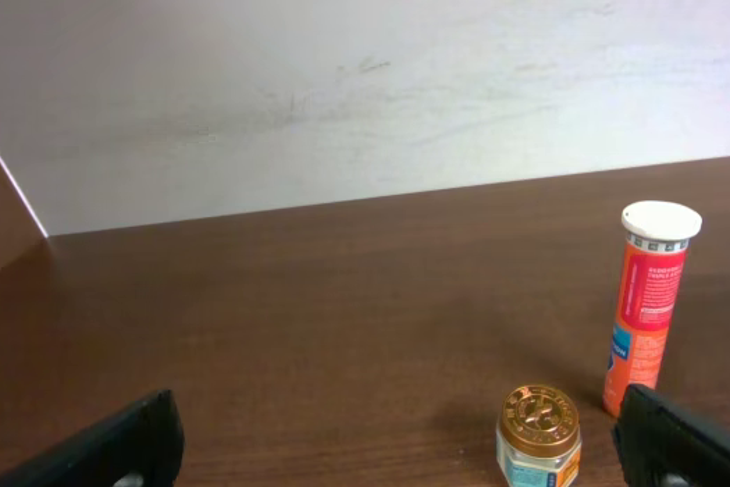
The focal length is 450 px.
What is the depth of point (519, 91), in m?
0.571
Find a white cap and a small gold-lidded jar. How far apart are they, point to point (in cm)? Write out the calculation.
White cap: at (657, 220), depth ~ 22.0 cm
Small gold-lidded jar: at (538, 432), depth ~ 21.9 cm
Difference in the image plane ~ 11.9 cm
Depth difference = 22.0 - 21.9 = 0.1 cm
Total distance = sqrt(difference in the image plane**2 + depth difference**2) = sqrt(11.9**2 + 0.1**2) = 11.9 cm
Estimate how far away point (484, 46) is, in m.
0.548
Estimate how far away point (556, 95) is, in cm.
57.4
